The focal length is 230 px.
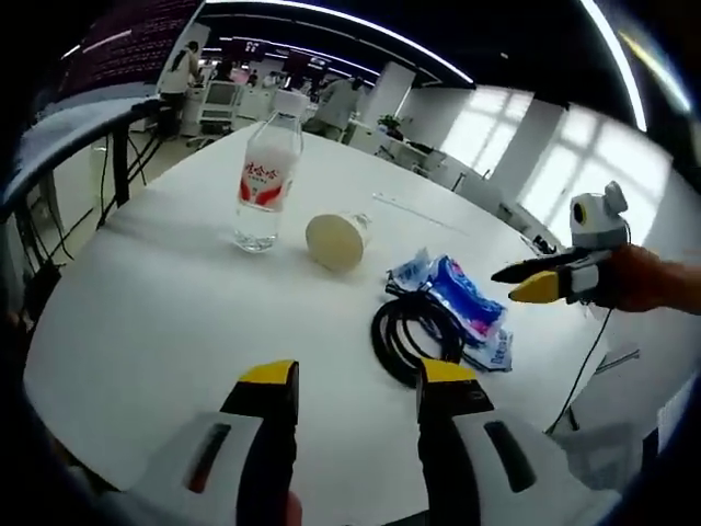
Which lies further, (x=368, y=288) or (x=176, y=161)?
(x=176, y=161)

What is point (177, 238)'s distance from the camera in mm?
215

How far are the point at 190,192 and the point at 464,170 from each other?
4150mm

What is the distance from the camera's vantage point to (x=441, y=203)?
0.84 metres

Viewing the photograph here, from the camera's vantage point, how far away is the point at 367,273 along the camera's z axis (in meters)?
0.31

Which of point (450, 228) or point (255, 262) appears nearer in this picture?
point (255, 262)

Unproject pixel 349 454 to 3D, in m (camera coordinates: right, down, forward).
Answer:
(-0.005, 0.146, 0.129)

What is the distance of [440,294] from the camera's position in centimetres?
30.9

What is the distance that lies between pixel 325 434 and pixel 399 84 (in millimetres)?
6641

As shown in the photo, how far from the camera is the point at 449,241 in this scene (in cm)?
54.0

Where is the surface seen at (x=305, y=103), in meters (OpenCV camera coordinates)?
(-0.048, -0.143, 0.171)

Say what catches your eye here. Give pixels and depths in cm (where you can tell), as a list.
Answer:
- white table [142,318]
- blue tissue pack [466,310]: 30.2 cm

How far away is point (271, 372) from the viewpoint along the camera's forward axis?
0.300ft

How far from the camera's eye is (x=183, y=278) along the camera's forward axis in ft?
0.60

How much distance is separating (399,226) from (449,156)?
14.130 feet

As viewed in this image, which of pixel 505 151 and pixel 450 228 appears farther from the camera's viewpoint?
pixel 505 151

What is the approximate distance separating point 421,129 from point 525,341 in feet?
19.66

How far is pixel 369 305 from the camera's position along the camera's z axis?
266 millimetres
